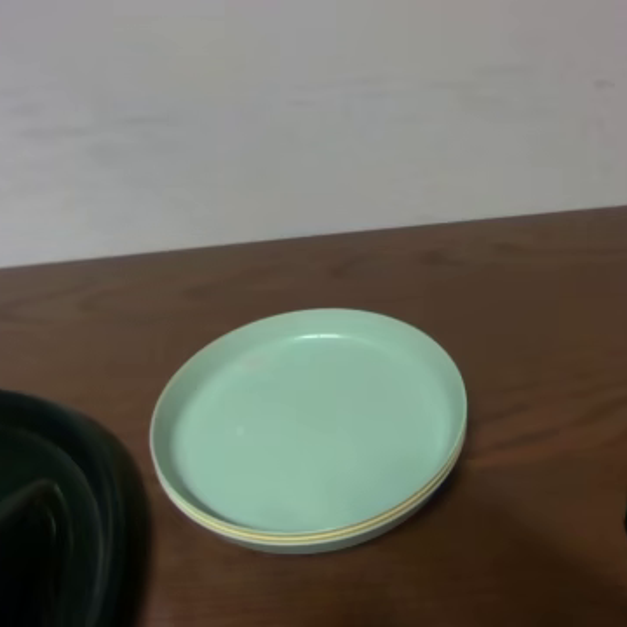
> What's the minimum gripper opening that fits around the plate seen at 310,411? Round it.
I'd say 7 in.
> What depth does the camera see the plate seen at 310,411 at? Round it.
It's roughly 14 in from the lens.
